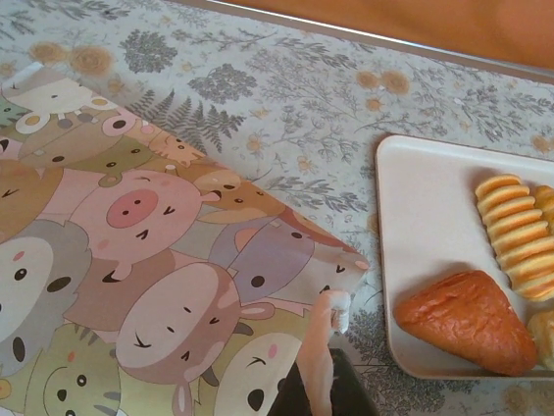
Query: To shove the orange-brown wedge toward the middle of the image, which side of it do you press on, left or right?
Result: right
Query: Where would you grab the orange-brown wedge, its left or right side, to pull it in toward the middle of the image?
Result: left
Query: With x growing to the right, is centre_x minus the striped loaf's x less than zero?
Result: yes
Query: Where, right or left, would the striped loaf be in a top-bottom flipped copy of the picture?
Result: right
